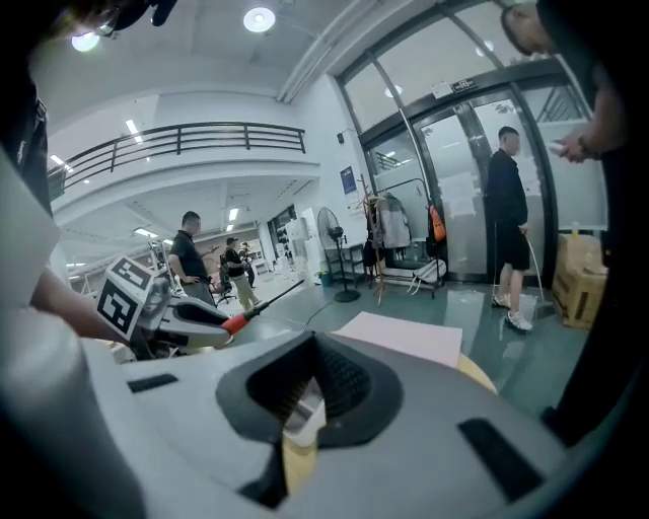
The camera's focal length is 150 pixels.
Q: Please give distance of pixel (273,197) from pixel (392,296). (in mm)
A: 4154 millimeters
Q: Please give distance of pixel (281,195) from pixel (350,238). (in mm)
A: 2803 millimeters
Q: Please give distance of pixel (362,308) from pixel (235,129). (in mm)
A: 3879 millimeters
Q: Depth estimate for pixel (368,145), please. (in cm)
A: 235 centimeters
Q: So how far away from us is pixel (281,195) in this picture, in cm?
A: 447 centimeters
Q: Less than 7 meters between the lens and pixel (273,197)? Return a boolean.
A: true
